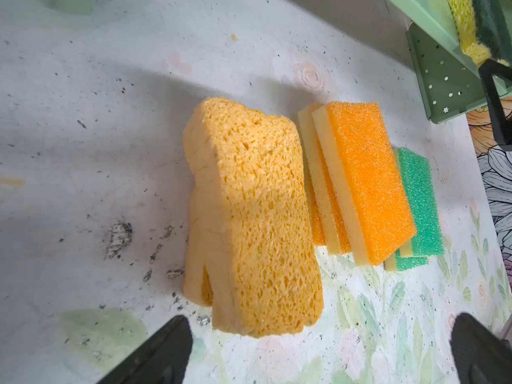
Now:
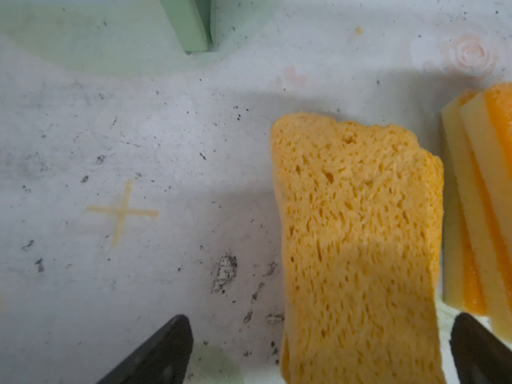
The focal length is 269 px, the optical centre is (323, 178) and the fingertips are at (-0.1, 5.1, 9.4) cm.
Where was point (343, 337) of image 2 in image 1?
[260, 247]
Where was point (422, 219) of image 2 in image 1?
[301, 174]
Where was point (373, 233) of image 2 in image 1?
[274, 183]
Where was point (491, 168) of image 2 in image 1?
[329, 150]
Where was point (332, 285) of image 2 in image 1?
[252, 215]
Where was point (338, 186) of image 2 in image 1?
[251, 152]
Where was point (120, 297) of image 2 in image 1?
out of view
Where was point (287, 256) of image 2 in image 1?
[223, 197]
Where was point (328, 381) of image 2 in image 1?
[254, 273]
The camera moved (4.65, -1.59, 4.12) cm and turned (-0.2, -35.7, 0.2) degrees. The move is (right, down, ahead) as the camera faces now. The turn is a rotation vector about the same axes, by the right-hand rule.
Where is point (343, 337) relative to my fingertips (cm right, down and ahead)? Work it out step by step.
Match in image 1: (260, 247)
Lens distortion: small
Without the rotation = (260, 247) rotated by (0.2, 35.7, -0.2) degrees = (435, 250)
Parallax in x = 435 − 343 = 92 px
Pixels from centre = 435 − 323 = 112 px
Depth = (focal length × move right − pixels from centre × move ahead) / parallax = (269 × 4.65 − 112 × 4.12) / 92 = (1250.85 − 461.44) / 92 = 789.41 / 92 = 8.6 cm
Right of the camera ≈ 0.7 cm
Down from the camera ≈ 4.7 cm
Offset = (right, down, depth) − fingertips = (0.7, 4.7, 8.6) − (-0.1, 5.1, 9.4) = (0.8, -0.4, -0.8) cm
Between the fingers? yes
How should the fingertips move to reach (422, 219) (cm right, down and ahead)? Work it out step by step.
Match in image 1: (301, 174)
Lens distortion: small
Without the rotation = (301, 174) rotated by (0.2, 35.7, -0.2) degrees = (485, 172)
Parallax in x = 485 − 422 = 63 px
Pixels from centre = 485 − 323 = 162 px
Depth = (focal length × move right − pixels from centre × move ahead) / parallax = (269 × 4.65 − 162 × 4.12) / 63 = (1250.85 − 667.44) / 63 = 583.41 / 63 = 9.3 cm
Right of the camera = (x − centre x) × depth / focal length = (422 − 323) × 9.3 / 269 = 3.4 cm
Down from the camera = (y − centre y) × depth / focal length = (219 − 178) × 9.3 / 269 = 1.4 cm
Offset = (right, down, depth) − fingertips = (3.4, 1.4, 9.3) − (-0.1, 5.1, 9.4) = (3.5, -3.7, -0.1) cm
Between the fingers? no
